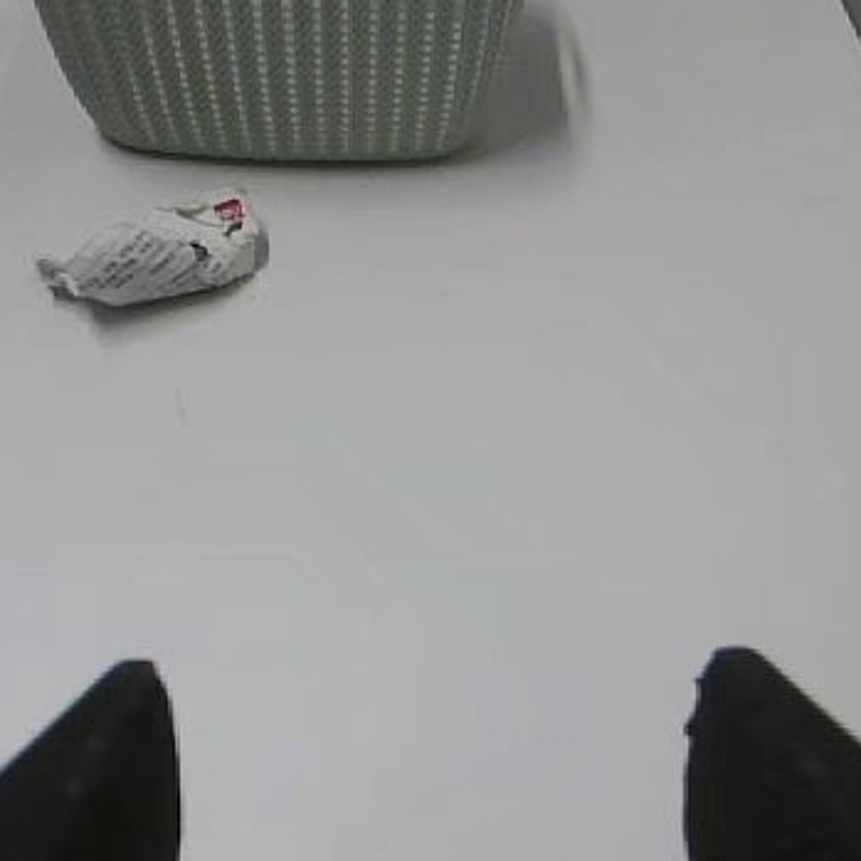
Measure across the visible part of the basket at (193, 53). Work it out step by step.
Real size ≈ 17.5 cm
Opposite edges: (57, 56), (504, 56)
Apparent size = 504 - 57 = 447 px
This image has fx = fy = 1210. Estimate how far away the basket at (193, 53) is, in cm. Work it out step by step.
Distance from the camera = focal length · real size / apparent size = 1210 · 17.5 / 447 = 47.4 cm
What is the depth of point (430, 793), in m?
0.347
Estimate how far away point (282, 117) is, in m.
0.490
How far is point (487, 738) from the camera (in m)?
0.357
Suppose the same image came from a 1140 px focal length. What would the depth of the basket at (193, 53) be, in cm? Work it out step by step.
Distance from the camera = focal length · real size / apparent size = 1140 · 17.5 / 447 = 44.6 cm
